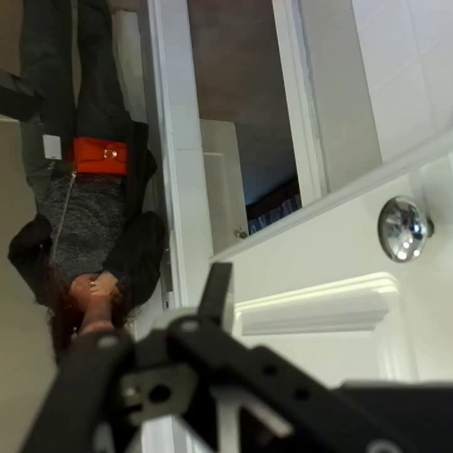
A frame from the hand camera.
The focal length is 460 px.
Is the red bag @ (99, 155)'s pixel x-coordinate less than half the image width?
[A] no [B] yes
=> [B] yes
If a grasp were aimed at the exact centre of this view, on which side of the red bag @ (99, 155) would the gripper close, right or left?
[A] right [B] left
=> [A] right
